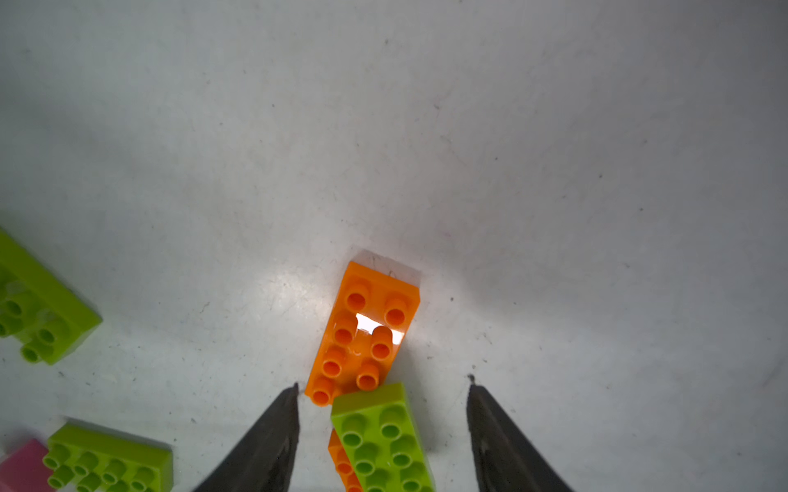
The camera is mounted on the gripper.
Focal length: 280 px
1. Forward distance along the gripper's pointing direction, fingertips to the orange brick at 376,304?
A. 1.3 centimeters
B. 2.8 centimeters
B
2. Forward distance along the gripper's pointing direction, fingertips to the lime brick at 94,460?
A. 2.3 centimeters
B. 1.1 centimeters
A
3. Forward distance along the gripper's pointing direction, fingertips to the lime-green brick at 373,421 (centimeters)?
1.0 centimeters.
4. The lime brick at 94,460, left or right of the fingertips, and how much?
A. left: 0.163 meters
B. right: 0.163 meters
A
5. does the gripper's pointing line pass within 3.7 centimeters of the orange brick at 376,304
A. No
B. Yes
B
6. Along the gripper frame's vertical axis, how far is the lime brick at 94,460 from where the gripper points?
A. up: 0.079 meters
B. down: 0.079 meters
B
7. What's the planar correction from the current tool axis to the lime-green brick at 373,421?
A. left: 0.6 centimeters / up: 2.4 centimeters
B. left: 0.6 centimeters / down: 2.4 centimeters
B
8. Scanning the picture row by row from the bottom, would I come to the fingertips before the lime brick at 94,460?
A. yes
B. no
B
